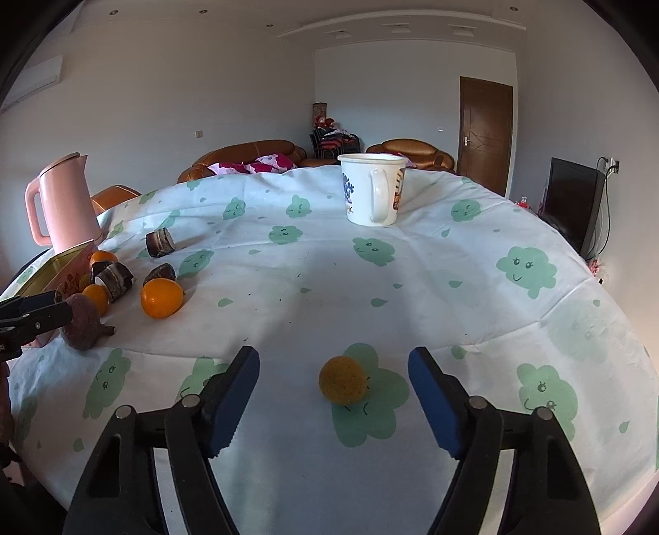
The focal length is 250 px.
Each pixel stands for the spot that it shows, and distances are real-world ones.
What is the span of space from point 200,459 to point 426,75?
459.9 cm

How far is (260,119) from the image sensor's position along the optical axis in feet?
9.837

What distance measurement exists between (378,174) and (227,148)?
3038 millimetres

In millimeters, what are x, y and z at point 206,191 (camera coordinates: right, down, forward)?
(-253, -184, 441)

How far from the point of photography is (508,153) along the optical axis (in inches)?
113.20

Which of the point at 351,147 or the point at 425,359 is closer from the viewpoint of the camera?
the point at 425,359

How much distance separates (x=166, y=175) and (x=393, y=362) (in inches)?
118.06

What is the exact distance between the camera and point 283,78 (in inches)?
118.54

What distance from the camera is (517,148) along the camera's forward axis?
269.8 centimetres

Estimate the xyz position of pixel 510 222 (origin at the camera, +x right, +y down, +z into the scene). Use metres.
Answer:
(0.205, -0.071, 0.232)

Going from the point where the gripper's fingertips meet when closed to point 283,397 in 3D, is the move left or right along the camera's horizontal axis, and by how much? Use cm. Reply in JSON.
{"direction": "left", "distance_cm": 2.9}

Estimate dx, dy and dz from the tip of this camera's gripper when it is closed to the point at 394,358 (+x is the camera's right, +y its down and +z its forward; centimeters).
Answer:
(3.8, 1.1, 2.4)

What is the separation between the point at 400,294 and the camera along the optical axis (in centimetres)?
20.9

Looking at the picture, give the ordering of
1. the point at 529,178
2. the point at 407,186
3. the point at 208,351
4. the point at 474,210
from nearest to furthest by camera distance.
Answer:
the point at 208,351, the point at 474,210, the point at 407,186, the point at 529,178

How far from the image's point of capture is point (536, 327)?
14.6 cm

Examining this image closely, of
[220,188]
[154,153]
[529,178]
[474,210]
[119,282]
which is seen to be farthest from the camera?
[529,178]

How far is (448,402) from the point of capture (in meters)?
0.070

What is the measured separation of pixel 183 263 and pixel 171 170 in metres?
2.784

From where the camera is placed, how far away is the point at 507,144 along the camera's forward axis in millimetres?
2800

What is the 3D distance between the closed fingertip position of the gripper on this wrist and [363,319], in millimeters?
60

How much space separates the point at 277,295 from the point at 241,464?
140 mm

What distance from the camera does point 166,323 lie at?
0.590ft

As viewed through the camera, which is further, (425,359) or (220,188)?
(220,188)

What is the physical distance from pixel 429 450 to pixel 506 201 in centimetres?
32.3

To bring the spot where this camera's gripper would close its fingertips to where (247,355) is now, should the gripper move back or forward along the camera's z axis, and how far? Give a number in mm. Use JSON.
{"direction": "back", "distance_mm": 30}

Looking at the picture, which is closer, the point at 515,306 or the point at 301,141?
the point at 515,306

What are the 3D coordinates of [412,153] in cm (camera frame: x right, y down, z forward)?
(116.8, -189.9, 320.7)
